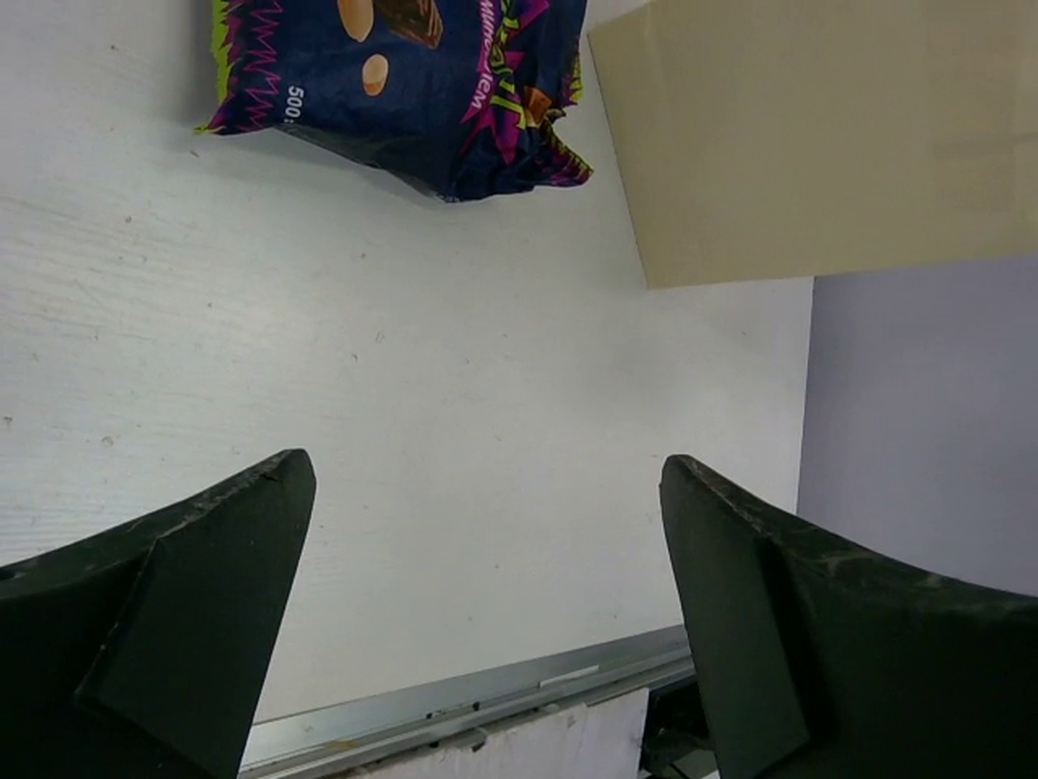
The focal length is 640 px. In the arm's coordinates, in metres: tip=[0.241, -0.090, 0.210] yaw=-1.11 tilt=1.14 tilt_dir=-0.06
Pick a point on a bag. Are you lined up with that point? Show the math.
Bag: pixel (445, 93)
Where the gripper would land if it went straight down: (177, 438)
Error right in the image: about 0.096 m
Error up in the image: about 0.167 m
Image right, in the arm's axes = (cos(yaw), sin(yaw)) = (cos(-1.11), sin(-1.11)) = (0.445, -0.896)
Image up, in the arm's axes = (-sin(yaw), cos(yaw)) = (0.896, 0.445)
Move = error right * image right + error up * image up = 0.096 * (0.445, -0.896) + 0.167 * (0.896, 0.445) = (0.192, -0.012) m
New position = tip + move = (0.241, -0.090) + (0.192, -0.012) = (0.433, -0.102) m
Distance to move = sqrt(0.192^2 + (-0.012)^2) = 0.192 m
Lined up (within 0.02 m)? 0.192 >= 0.02, so no
